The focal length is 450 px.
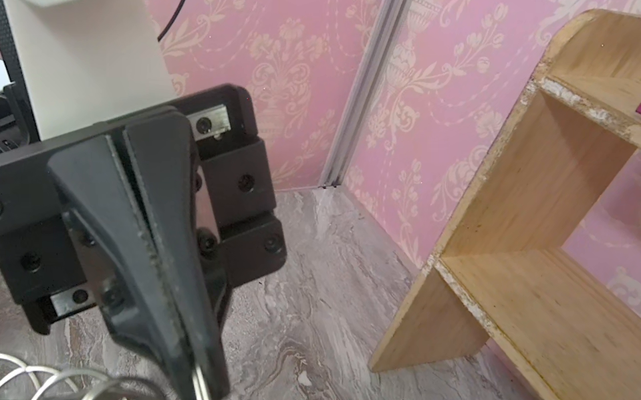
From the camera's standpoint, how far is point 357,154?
1.05m

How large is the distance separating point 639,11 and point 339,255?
51.5 centimetres

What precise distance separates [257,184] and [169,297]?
3.39 inches

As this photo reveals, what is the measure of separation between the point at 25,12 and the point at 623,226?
2.363ft

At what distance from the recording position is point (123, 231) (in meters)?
0.10

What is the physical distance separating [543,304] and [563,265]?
3.88 inches

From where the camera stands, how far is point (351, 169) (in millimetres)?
1077

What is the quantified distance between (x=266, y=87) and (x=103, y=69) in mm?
761

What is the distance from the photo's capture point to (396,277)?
2.877 feet

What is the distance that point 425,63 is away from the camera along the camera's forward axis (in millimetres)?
889

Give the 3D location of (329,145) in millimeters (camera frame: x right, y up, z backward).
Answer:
(10, 116, -1047)

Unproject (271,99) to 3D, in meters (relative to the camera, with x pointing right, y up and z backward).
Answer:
(-0.103, 0.188, -0.889)

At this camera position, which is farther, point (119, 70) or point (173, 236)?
point (119, 70)

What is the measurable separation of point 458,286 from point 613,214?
26.1 cm

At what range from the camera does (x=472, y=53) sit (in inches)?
32.12

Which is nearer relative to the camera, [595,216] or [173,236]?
[173,236]

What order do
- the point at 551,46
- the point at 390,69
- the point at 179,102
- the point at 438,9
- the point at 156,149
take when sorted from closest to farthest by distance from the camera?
the point at 156,149
the point at 179,102
the point at 551,46
the point at 438,9
the point at 390,69

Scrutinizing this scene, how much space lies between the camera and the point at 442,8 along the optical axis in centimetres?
85.0

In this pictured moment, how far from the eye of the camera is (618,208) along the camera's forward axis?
0.67 meters

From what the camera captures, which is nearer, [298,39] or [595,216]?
[595,216]

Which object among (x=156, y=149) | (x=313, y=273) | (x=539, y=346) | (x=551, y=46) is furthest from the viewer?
(x=313, y=273)

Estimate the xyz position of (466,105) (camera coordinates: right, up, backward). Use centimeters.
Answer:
(23.1, 15.1, -83.2)

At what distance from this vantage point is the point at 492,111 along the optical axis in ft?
2.61
